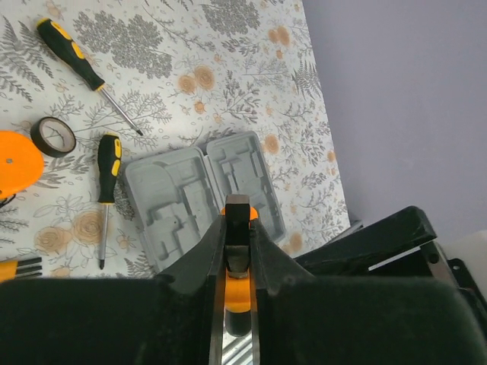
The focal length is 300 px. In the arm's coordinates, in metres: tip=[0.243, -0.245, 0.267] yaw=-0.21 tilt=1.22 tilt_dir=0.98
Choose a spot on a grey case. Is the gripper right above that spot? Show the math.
Grey case: pixel (202, 198)
Going straight down, the gripper lands at: (78, 233)
Offset right in the picture ≈ 0.155 m
Offset up in the picture ≈ 0.054 m
Picture right, in the arm's axes = (cos(yaw), sin(yaw)) = (cos(-0.21), sin(-0.21)) = (0.978, -0.208)
Picture up, in the arm's axes = (-sin(yaw), cos(yaw)) = (0.208, 0.978)
Move = offset right * picture right + offset up * picture up = 0.155 * (0.978, -0.208) + 0.054 * (0.208, 0.978) = (0.163, 0.021) m
Target = tip + move = (0.243, -0.245) + (0.163, 0.021) = (0.406, -0.224) m
Length of the move = sqrt(0.163^2 + 0.021^2) = 0.164 m
Lined up (within 0.02 m)? 0.164 >= 0.02, so no
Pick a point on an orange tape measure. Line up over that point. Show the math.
Orange tape measure: pixel (11, 160)
Going straight down, the gripper lands at: (78, 233)
Offset right in the picture ≈ -0.070 m
Offset up in the picture ≈ 0.066 m
Picture right, in the arm's axes = (cos(yaw), sin(yaw)) = (cos(-0.21), sin(-0.21)) = (0.978, -0.208)
Picture up, in the arm's axes = (-sin(yaw), cos(yaw)) = (0.208, 0.978)
Move = offset right * picture right + offset up * picture up = -0.070 * (0.978, -0.208) + 0.066 * (0.208, 0.978) = (-0.055, 0.079) m
Target = tip + move = (0.243, -0.245) + (-0.055, 0.079) = (0.188, -0.166) m
Length of the move = sqrt((-0.055)^2 + 0.079^2) = 0.096 m
Lined up already (within 0.02 m)? 0.096 >= 0.02, so no
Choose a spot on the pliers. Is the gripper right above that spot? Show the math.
Pliers: pixel (237, 285)
Going straight down, the gripper lands at: (78, 233)
Offset right in the picture ≈ 0.003 m
Offset up in the picture ≈ -0.031 m
Picture right, in the arm's axes = (cos(yaw), sin(yaw)) = (cos(-0.21), sin(-0.21)) = (0.978, -0.208)
Picture up, in the arm's axes = (-sin(yaw), cos(yaw)) = (0.208, 0.978)
Move = offset right * picture right + offset up * picture up = 0.003 * (0.978, -0.208) + (-0.031) * (0.208, 0.978) = (-0.004, -0.031) m
Target = tip + move = (0.243, -0.245) + (-0.004, -0.031) = (0.239, -0.276) m
Length of the move = sqrt((-0.004)^2 + (-0.031)^2) = 0.031 m
Lined up (within 0.02 m)? 0.031 >= 0.02, so no
